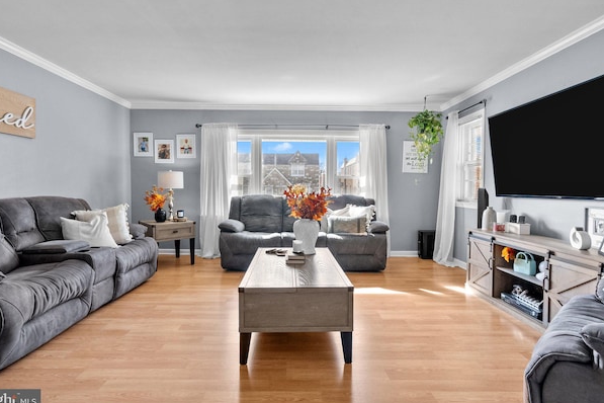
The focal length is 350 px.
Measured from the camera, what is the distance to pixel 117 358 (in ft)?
7.44

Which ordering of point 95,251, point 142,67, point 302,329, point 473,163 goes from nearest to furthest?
point 302,329, point 95,251, point 142,67, point 473,163

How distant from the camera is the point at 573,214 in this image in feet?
10.0

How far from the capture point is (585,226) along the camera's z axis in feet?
9.53

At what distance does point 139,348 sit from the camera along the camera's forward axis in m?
2.41

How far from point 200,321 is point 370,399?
5.20 ft

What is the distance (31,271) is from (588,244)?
418 cm

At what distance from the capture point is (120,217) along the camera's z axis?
3.90 metres

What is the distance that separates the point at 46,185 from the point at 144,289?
1.56 meters

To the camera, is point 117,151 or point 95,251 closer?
point 95,251

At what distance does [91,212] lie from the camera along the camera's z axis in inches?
146

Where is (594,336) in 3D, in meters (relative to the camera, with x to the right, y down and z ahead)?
(1.09, 0.50, 1.35)

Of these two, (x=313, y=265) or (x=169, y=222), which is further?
(x=169, y=222)

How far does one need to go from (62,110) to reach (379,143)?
4.30 m

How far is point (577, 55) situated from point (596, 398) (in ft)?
9.37

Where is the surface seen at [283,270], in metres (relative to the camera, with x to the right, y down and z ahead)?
(-0.14, 0.52, 2.63)

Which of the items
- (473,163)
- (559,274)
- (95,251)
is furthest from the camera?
(473,163)

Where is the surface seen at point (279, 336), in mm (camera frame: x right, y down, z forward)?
(-168, 1009, 2639)

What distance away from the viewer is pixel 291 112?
18.5 feet

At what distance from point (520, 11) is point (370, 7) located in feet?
3.64

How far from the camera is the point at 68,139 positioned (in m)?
4.12

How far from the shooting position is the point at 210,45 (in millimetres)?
3199

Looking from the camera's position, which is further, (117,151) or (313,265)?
(117,151)
